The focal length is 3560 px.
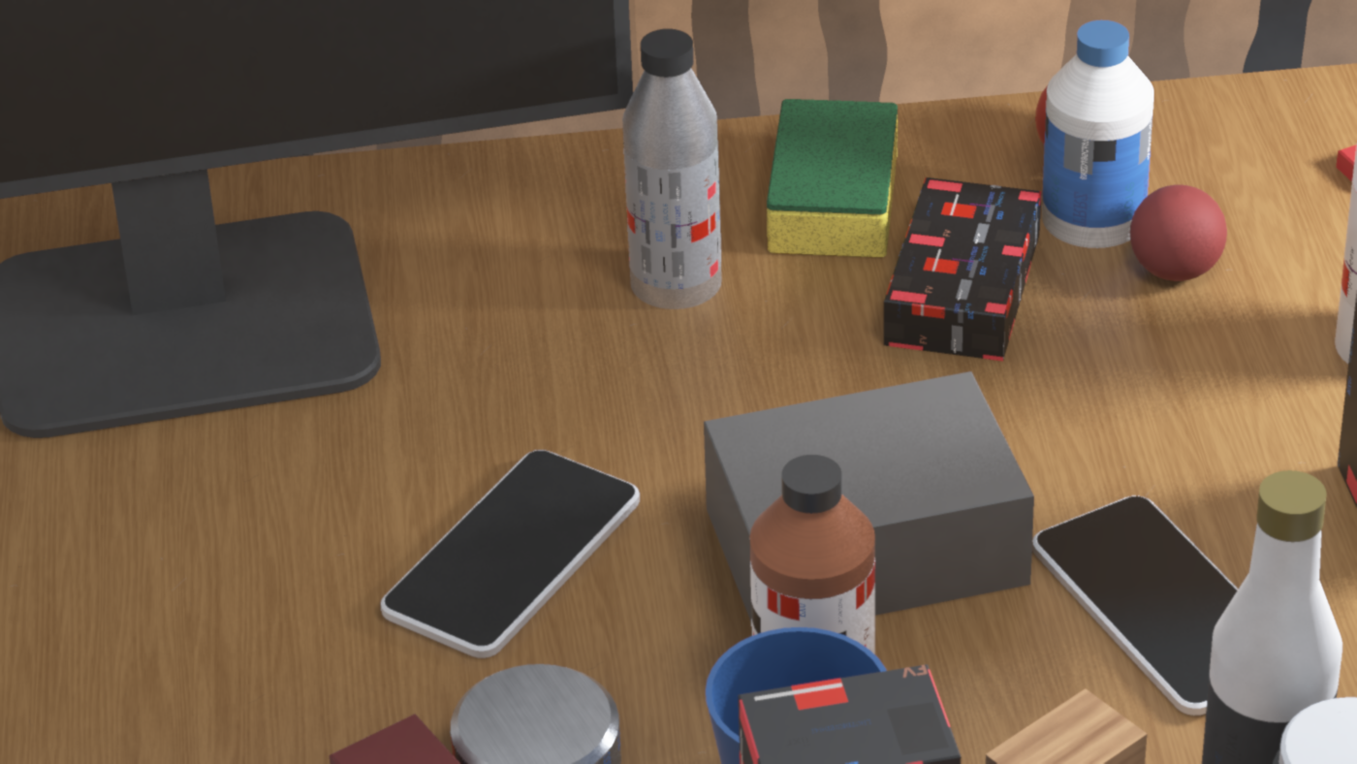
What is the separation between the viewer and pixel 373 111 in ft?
6.661

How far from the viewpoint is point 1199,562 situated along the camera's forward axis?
1904 millimetres

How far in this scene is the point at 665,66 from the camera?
6.585 feet

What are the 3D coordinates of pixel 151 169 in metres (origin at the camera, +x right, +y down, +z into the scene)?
(-0.299, -0.121, 2.024)

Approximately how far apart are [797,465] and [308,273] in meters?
0.456

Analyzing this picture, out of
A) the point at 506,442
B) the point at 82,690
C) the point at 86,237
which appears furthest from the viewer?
the point at 86,237

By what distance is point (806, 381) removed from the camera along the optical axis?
6.711 ft

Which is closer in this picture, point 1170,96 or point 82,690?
point 82,690

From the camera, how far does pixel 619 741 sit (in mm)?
1797

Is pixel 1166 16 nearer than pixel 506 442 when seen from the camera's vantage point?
No

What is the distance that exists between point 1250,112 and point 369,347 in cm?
58.4

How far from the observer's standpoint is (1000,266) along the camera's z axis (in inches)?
81.44

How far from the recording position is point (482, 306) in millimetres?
2109

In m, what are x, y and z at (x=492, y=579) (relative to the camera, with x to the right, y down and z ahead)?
(-0.100, 0.106, 1.911)

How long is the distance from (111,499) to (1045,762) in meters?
0.572

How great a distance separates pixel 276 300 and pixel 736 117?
0.364 m

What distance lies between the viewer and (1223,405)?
2.017 m
